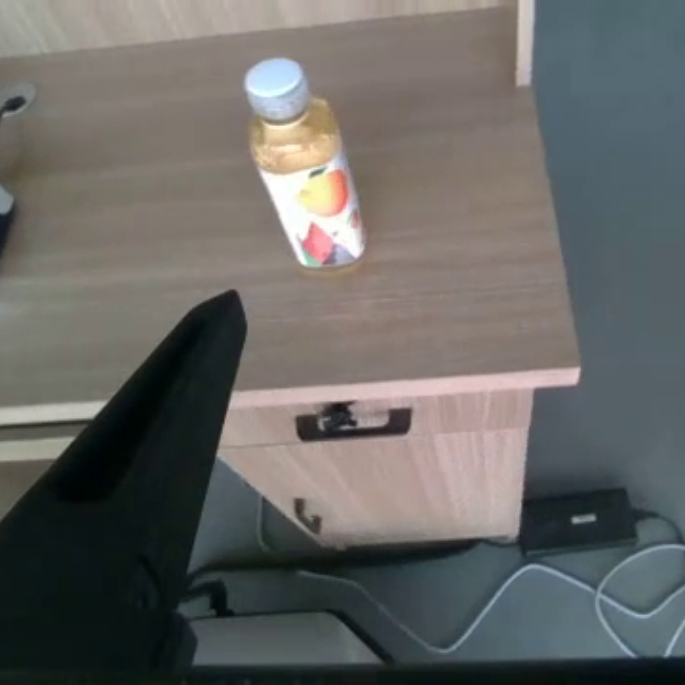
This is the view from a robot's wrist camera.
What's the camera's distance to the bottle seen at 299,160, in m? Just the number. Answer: 0.425
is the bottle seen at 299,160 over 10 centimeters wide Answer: no
